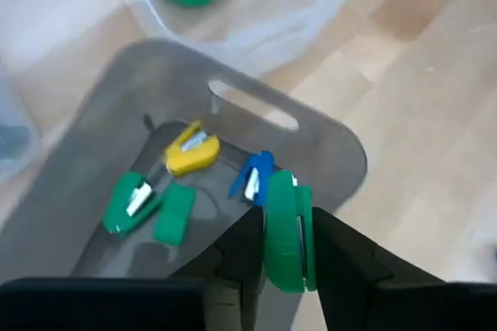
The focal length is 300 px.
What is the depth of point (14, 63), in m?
0.211
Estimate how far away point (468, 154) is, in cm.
27.8
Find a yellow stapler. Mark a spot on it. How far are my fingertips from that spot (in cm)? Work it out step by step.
Where the fingertips would meet: pixel (284, 220), depth ≈ 11.0 cm
Yellow stapler: pixel (191, 152), depth ≈ 20.3 cm
Forward = object depth − fingertip depth = 20.3 − 11.0 = 9.3 cm
Right of the fingertips ≈ -5.4 cm
Down from the fingertips ≈ -3.0 cm
Straight-line distance = √(forward² + right² + down²) = √(9.3² + (-5.4)² + (-3.0)²) = 11.2 cm
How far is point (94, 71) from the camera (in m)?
0.221
